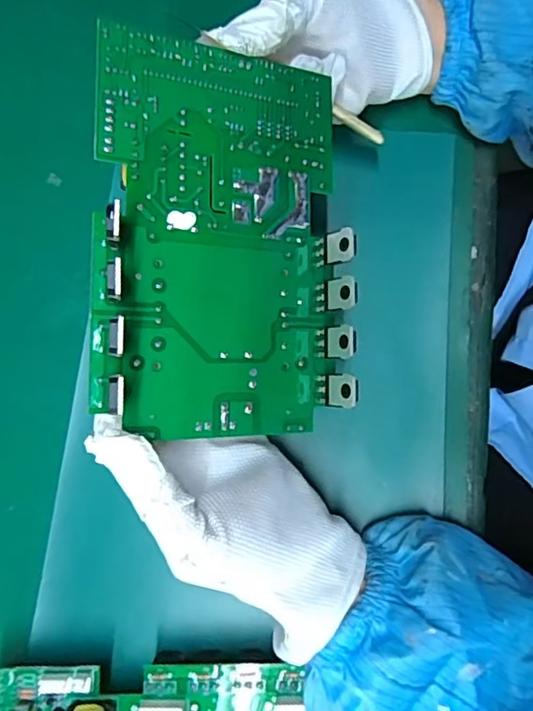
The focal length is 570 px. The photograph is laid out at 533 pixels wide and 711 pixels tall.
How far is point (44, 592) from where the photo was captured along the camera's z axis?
32.7 centimetres

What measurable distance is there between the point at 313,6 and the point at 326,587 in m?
0.281

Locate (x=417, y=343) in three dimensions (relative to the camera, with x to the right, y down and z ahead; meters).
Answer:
(0.090, -0.008, 0.343)

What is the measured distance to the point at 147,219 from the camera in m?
0.244

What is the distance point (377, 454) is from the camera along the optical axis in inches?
13.54

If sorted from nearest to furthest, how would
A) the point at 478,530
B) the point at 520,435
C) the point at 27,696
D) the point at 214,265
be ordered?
the point at 214,265, the point at 27,696, the point at 478,530, the point at 520,435

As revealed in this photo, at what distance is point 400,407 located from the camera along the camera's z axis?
1.130 feet

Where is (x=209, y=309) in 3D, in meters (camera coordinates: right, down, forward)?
(-0.026, -0.022, 0.256)

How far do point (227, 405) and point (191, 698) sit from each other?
15.5 centimetres

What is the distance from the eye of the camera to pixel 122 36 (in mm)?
239

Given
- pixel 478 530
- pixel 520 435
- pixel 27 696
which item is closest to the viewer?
pixel 27 696

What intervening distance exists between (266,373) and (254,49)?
15.3 centimetres

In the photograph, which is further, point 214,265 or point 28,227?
point 28,227

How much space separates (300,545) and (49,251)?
9.21 inches

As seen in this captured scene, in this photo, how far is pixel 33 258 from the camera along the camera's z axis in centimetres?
35.6

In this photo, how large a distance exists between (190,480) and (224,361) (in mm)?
59

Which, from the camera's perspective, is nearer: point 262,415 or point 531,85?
point 262,415

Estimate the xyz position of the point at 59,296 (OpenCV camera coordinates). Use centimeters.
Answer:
(-12.8, -3.8, 35.0)

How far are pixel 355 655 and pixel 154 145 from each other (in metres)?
0.241

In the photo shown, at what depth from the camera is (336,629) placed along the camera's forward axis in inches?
10.30

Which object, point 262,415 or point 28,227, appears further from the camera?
point 28,227

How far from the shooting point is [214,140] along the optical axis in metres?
0.257

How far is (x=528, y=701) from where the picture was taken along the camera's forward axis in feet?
0.907
